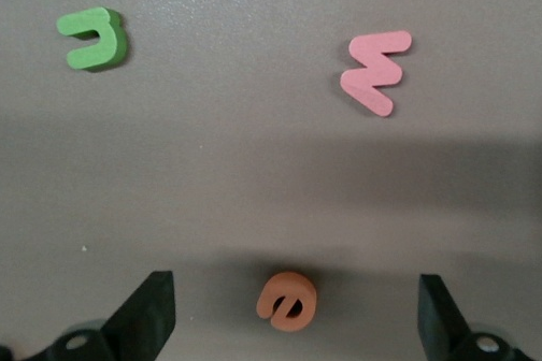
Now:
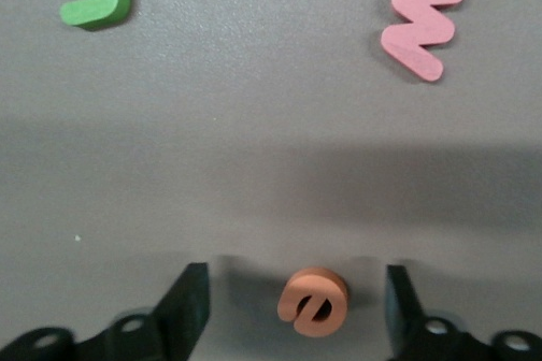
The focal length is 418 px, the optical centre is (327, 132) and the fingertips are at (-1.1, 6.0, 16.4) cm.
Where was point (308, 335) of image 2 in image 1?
[283, 330]
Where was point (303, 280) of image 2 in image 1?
[277, 283]
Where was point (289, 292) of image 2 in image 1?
[267, 293]
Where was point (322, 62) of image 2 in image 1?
[291, 99]
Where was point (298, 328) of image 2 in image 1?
[274, 324]
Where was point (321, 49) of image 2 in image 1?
[290, 88]
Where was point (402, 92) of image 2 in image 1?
[360, 124]
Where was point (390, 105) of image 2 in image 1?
[350, 135]
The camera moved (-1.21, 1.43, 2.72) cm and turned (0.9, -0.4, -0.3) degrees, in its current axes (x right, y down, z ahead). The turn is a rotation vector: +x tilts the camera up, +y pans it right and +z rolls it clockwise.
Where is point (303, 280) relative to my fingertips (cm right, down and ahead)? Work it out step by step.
Match in image 1: (277, 283)
Lens distortion: small
With the camera's turn undone = (277, 283) rotated by (-0.9, 0.4, 0.3) degrees = (279, 290)
Disparity in x = 279 - 303 = -24 px
Pixels from centre = 279 - 327 = -48 px
Depth = (focal length · move right - pixels from centre · move ahead) / disparity = (418 · (-1.21) - (-48) · 2.72) / (-24) = (-505.78 - (-130.56)) / (-24) = -375.22 / (-24) = 15.6 cm
Right of the camera = (x - centre x) · depth / focal length = (303 - 327) · 15.6 / 418 = -0.9 cm
Down from the camera = (y - centre y) · depth / focal length = (280 - 132) · 15.6 / 418 = 5.5 cm
From the fingertips = (right, down, depth) - fingertips = (-0.9, 5.5, 15.6) - (-1.1, 6.0, 16.4) = (0.2, -0.5, -0.8) cm
Between the fingers? yes
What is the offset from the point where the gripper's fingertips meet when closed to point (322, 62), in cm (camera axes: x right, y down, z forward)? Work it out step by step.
Match in image 1: (291, 99)
Lens distortion: small
With the camera's turn undone = (291, 99) rotated by (-0.9, 0.4, 0.3) degrees = (294, 105)
Disparity in y = 105 - 62 = 43 px
Pixels from centre = 105 - 132 = -27 px
Depth = (focal length · move down - pixels from centre · move ahead) / disparity = (418 · 1.43 - (-27) · 2.72) / 43 = (597.74 - (-73.44)) / 43 = 671.18 / 43 = 15.6 cm
Right of the camera = (x - centre x) · depth / focal length = (322 - 327) · 15.6 / 418 = -0.2 cm
Down from the camera = (y - centre y) · depth / focal length = (62 - 132) · 15.6 / 418 = -2.6 cm
From the fingertips = (right, down, depth) - fingertips = (-0.2, -2.6, 15.6) - (-1.1, 6.0, 16.4) = (0.9, -8.6, -0.8) cm
Between the fingers? no
